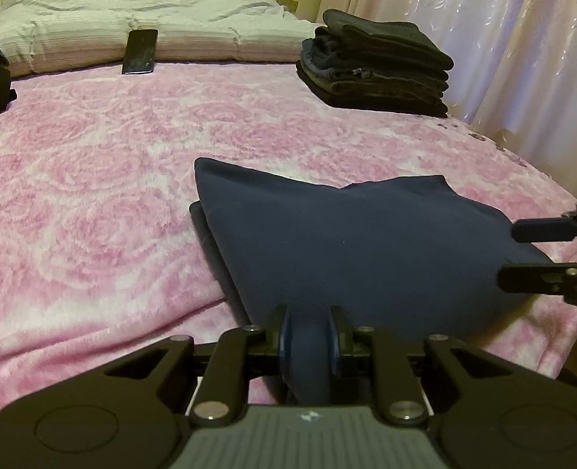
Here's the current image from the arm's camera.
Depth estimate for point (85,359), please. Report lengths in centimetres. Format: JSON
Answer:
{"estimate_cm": 15.7}
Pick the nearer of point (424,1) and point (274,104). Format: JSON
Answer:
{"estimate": "point (274,104)"}
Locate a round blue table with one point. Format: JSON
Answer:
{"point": null}
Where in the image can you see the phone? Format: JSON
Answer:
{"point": [140, 51]}
